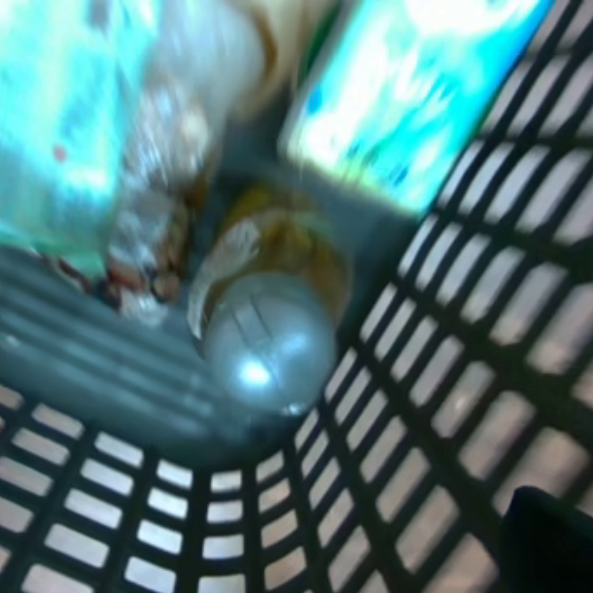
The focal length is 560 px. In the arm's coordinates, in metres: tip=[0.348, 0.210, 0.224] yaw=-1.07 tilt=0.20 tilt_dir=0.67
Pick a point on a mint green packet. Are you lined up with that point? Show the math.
Mint green packet: pixel (47, 61)
Spot straight below the gripper: (234, 303)
Gap right in the image ≈ -0.071 m
Gap up in the image ≈ 0.093 m
Image right, in the arm's axes = (cos(yaw), sin(yaw)) = (cos(-1.07), sin(-1.07)) = (0.480, -0.877)
Image up, in the arm's axes = (-sin(yaw), cos(yaw)) = (0.877, 0.480)
Move = gap right × image right + gap up × image up = -0.071 × (0.480, -0.877) + 0.093 × (0.877, 0.480) = (0.047, 0.107) m
Target = tip + move = (0.348, 0.210) + (0.047, 0.107) = (0.395, 0.317) m
Length of the move = √(0.047² + 0.107²) = 0.117 m
Lined up (within 0.02 m)? 0.117 ≥ 0.02, so no
